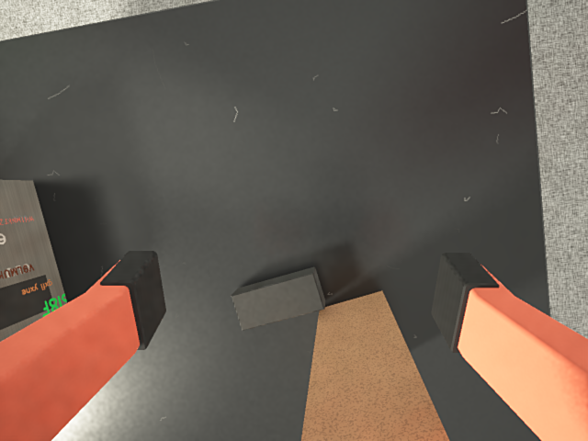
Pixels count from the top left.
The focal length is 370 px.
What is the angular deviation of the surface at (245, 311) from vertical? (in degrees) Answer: 90°
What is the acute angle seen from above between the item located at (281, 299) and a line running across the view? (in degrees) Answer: 17°
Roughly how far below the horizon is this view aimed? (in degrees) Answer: 82°
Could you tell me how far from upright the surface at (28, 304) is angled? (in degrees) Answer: 0°
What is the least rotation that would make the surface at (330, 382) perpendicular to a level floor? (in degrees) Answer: 0°
